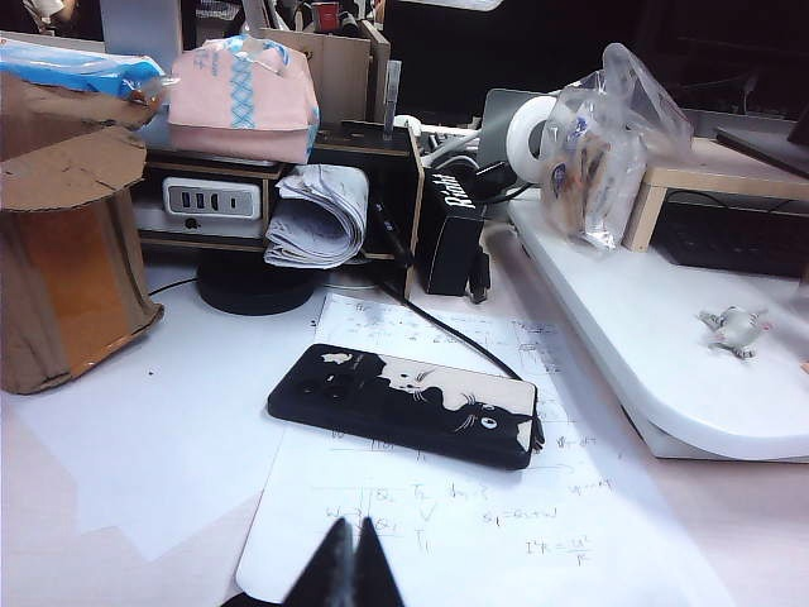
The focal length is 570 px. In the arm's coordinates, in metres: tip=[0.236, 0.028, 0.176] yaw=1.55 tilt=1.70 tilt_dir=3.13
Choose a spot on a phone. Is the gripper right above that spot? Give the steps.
Phone: pixel (405, 405)
Spot straight below the gripper: below the picture
Gap right in the picture ≈ 0.014 m
Gap up in the picture ≈ 0.236 m
Picture right, in the arm's axes = (cos(yaw), sin(yaw)) = (cos(1.55), sin(1.55)) = (0.021, 1.000)
Picture up, in the arm's axes = (-sin(yaw), cos(yaw)) = (-1.000, 0.021)
Move = gap right · picture right + gap up · picture up = 0.014 · (0.021, 1.000) + 0.236 · (-1.000, 0.021) = (-0.236, 0.019) m
Goal = tip + move = (0.236, 0.028) + (-0.236, 0.019) = (0.000, 0.047) m
Length of the move = √((-0.236)² + 0.019²) = 0.237 m
Lined up (within 0.02 m)? 0.237 ≥ 0.02, so no
